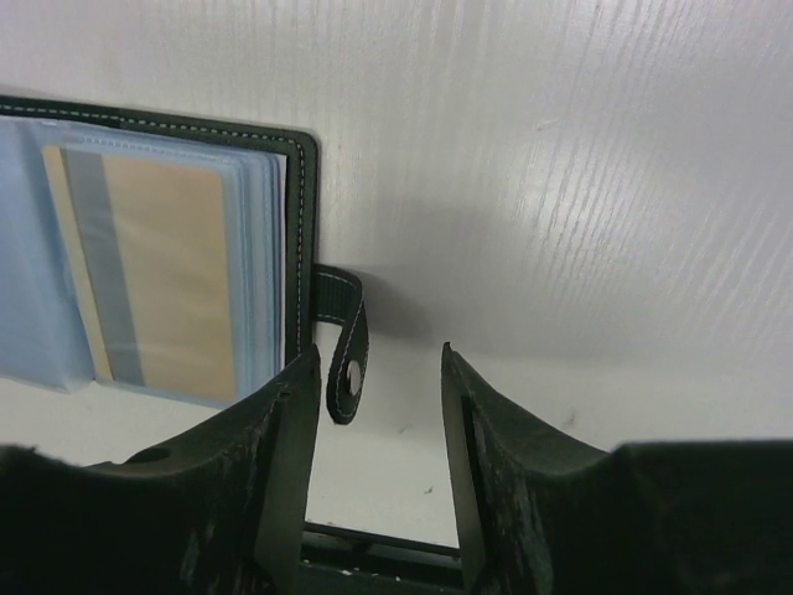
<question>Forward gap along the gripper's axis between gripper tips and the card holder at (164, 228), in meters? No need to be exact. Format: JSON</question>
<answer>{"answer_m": 0.03}</answer>
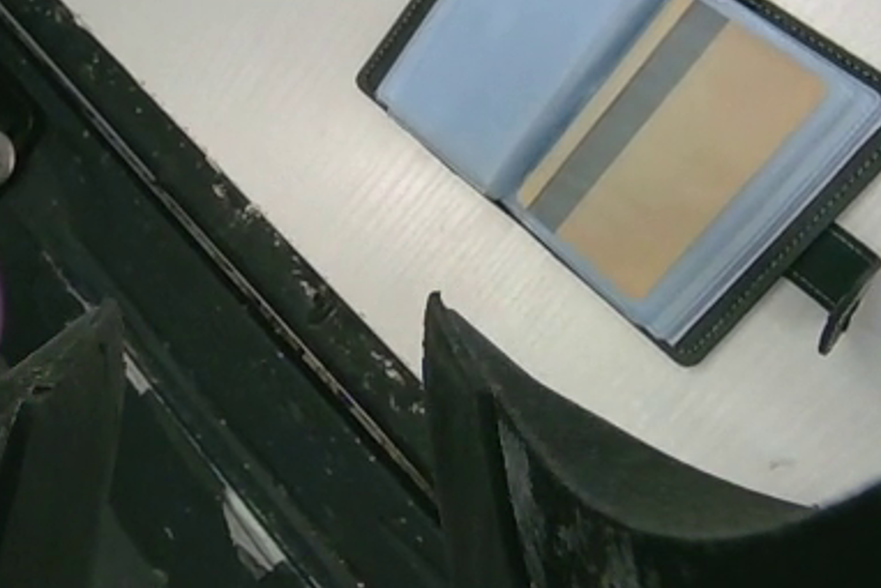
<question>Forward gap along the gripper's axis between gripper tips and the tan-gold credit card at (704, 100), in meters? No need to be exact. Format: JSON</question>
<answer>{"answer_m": 0.12}</answer>
